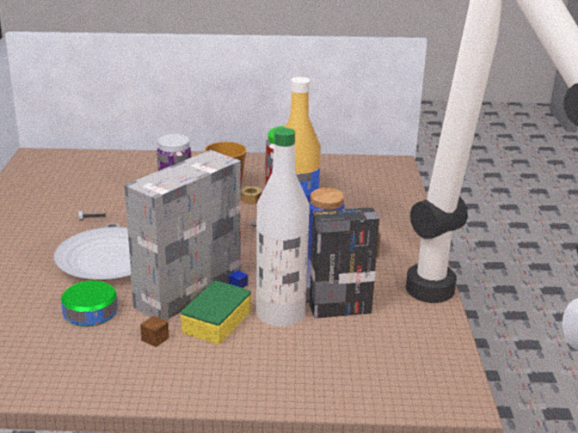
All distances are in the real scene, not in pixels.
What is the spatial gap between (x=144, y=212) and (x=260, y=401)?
31.5cm

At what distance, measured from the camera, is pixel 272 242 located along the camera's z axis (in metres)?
1.205

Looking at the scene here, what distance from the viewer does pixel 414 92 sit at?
72.89 inches

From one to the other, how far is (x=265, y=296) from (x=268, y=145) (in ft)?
1.384

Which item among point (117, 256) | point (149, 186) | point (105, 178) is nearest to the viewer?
point (149, 186)

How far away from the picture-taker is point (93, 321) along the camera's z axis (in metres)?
1.246

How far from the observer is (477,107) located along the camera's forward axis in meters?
1.186

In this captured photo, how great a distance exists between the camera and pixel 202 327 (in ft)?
3.999

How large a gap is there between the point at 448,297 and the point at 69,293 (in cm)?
59.3

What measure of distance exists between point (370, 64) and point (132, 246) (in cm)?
80.3

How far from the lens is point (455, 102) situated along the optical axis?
1.185m

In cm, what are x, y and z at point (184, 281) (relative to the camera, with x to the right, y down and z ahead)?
(-16.0, 10.0, 127.7)

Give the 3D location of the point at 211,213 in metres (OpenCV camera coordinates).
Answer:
(-0.119, -0.005, 1.276)

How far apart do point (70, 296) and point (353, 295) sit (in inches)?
16.94

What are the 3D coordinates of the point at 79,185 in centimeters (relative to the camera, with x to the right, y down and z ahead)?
(-43.0, -6.4, 169.9)

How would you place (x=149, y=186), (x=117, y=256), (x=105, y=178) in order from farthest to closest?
1. (x=105, y=178)
2. (x=117, y=256)
3. (x=149, y=186)

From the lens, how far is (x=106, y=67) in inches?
71.91

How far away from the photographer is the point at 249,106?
1.868m

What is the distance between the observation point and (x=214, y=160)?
1.291 m

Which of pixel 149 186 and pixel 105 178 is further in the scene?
pixel 105 178

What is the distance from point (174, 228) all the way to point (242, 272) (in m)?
0.184
